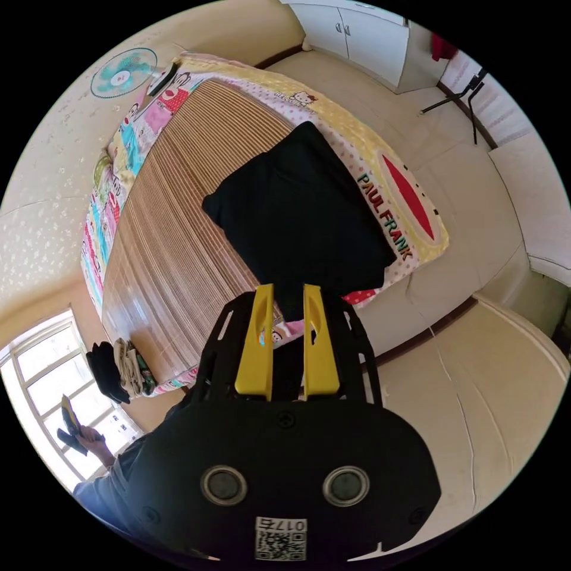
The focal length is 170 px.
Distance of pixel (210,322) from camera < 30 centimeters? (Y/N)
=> N
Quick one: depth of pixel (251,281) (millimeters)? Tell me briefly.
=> The distance from the camera to pixel (251,281) is 463 millimeters.
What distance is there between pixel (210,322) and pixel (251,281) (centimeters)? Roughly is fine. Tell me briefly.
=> As the crow flies, pixel (210,322) to pixel (251,281) is 25 centimeters.
